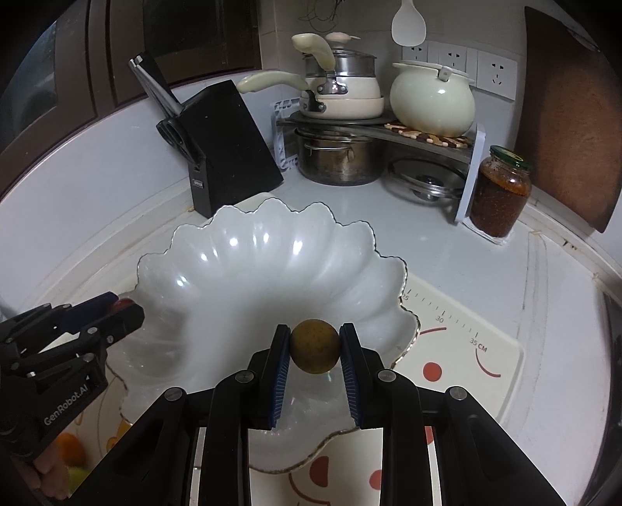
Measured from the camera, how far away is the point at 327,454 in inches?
6.04

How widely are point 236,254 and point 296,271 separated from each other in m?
0.08

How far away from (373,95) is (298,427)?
502 mm

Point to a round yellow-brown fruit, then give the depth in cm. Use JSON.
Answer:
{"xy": [315, 346], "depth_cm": 10.5}

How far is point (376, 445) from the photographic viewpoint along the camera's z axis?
156 millimetres

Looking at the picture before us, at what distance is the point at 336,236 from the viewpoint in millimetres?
266

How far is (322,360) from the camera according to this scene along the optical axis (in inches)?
4.12

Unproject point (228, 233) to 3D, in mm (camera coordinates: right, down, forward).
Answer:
(-108, -43, 287)

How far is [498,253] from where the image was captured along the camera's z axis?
31.0 cm

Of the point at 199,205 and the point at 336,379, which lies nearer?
the point at 336,379

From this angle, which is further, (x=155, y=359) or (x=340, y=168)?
(x=340, y=168)

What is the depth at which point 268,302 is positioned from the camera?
259 millimetres

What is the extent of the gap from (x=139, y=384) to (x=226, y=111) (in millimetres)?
374

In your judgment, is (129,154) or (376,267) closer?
(376,267)

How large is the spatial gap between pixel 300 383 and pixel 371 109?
0.45m

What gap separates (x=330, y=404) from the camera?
0.548 ft

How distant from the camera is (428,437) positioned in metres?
0.15

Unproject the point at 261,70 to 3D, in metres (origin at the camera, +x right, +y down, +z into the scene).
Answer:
(-0.131, -0.484, 0.430)
